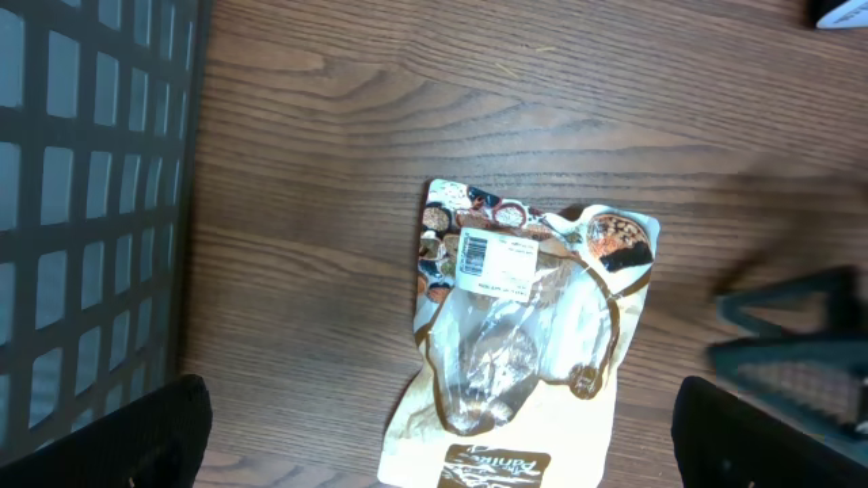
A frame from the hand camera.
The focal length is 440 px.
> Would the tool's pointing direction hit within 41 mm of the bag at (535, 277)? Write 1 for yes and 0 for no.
0
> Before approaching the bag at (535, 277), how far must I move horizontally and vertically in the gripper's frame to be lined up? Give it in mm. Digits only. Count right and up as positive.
[+65, -73]
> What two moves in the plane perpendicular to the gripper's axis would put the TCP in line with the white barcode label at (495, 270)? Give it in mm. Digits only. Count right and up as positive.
[+39, -68]
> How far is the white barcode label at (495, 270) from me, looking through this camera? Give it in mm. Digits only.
286
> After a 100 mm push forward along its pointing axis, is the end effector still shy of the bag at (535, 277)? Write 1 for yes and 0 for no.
1
